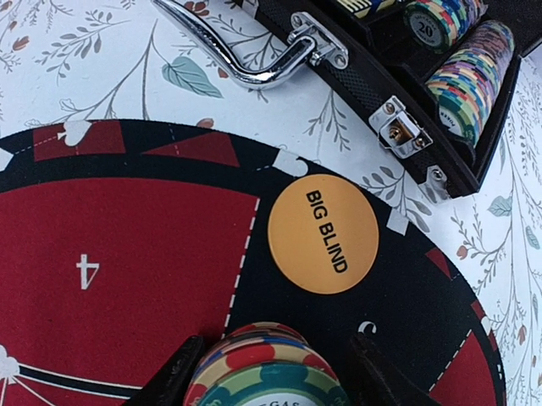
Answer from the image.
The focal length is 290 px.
<question>The orange BIG BLIND button seen at [323, 230] farther than point [297, 389] by? Use a full sentence.</question>
<answer>The depth of the orange BIG BLIND button seen at [323, 230] exceeds that of point [297, 389] by 57 millimetres.</answer>
<question>point [376, 387] further from lens than point [434, 335]
Reply YES or NO.</question>
<answer>NO.</answer>
<question>Which is further off, point [152, 241] or point [144, 47]? Use a full sentence.</question>
<answer>Comparing point [144, 47] and point [152, 241], the more distant object is point [144, 47].</answer>
